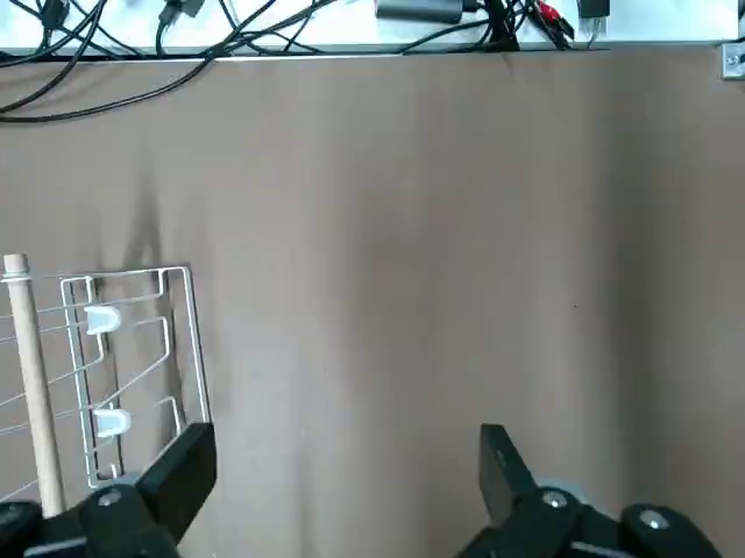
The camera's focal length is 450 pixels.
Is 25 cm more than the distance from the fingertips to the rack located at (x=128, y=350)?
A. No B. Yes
A
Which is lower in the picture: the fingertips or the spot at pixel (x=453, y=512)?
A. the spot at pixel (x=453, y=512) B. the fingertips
A
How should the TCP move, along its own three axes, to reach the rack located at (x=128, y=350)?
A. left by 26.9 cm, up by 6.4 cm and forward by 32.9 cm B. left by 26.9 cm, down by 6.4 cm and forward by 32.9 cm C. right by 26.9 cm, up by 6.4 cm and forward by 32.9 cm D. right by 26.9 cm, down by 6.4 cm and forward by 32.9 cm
B
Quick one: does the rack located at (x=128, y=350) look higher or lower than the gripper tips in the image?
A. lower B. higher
B
